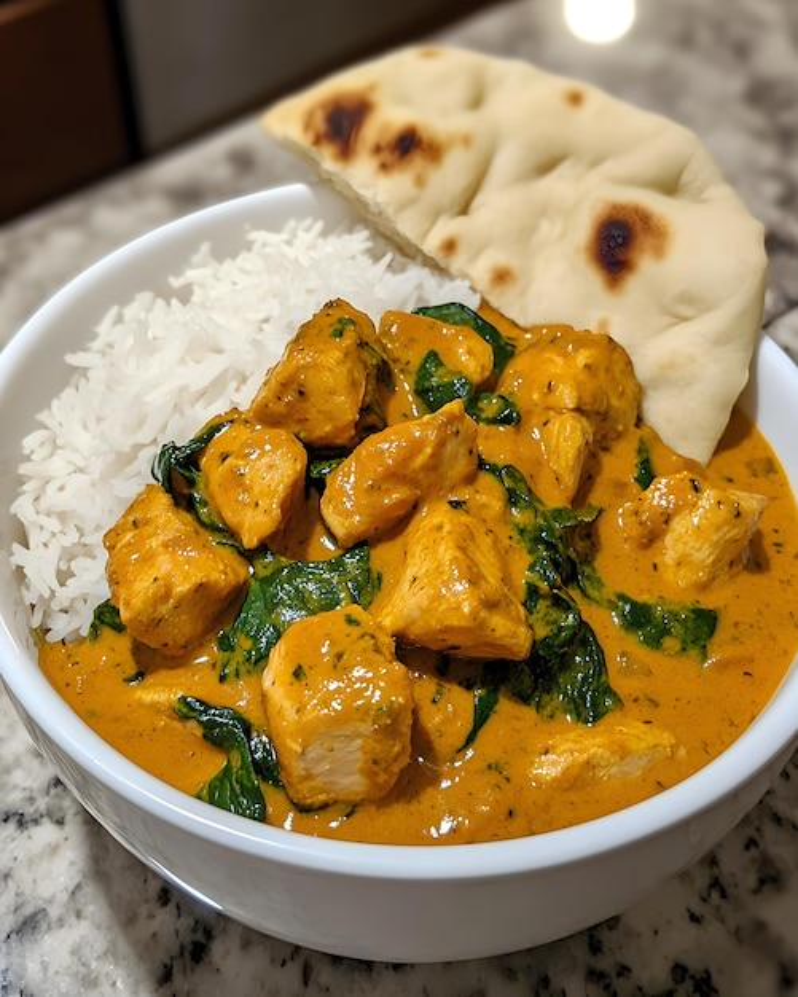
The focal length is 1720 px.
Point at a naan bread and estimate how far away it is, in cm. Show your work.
Position in the image: (555, 211)
Opposite edges: (330, 77), (755, 340)
Span in pixels = √((755 - 330)² + (340 - 77)²) = 500 px
Real span ≈ 14.0 cm
Distance = focal length × real span / span in pixels = 1720 × 14.0 / 500 = 48.2 cm
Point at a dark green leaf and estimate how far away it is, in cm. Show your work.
Position in the image: (292, 604)
Opposite edges: (220, 650), (368, 553)
Span in pixels = √((368 - 220)² + (650 - 553)²) = 177 px
Real span ≈ 4.2 cm
Distance = focal length × real span / span in pixels = 1720 × 4.2 / 177 = 40.8 cm
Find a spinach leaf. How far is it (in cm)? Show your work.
Position in the image: (555, 609)
Opposite edges: (516, 469), (577, 720)
Span in pixels = √((577 - 516)² + (720 - 469)²) = 258 px
Real span ≈ 6.0 cm
Distance = focal length × real span / span in pixels = 1720 × 6.0 / 258 = 40.0 cm
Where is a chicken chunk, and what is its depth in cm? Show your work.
Position in the image: (338, 709)
Opposite edges: (332, 610), (343, 801)
Span in pixels = √((343 - 332)² + (801 - 610)²) = 191 px
Real span ≈ 4.1 cm
Distance = focal length × real span / span in pixels = 1720 × 4.1 / 191 = 36.9 cm
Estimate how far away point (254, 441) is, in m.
0.424
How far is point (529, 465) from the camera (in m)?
0.434
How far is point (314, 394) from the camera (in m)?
0.425
